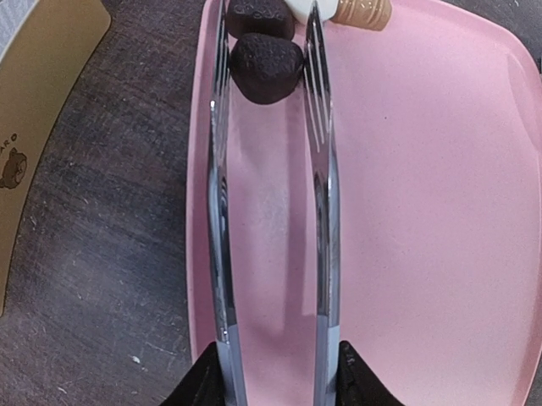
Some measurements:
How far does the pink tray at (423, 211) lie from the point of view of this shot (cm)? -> 12.6 centimetres
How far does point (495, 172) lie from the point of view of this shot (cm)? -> 13.2 centimetres
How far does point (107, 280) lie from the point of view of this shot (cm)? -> 11.2 centimetres
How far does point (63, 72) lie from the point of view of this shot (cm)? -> 10.1 centimetres
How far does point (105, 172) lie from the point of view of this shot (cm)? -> 11.4 centimetres
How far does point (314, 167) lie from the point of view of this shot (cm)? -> 11.9 centimetres
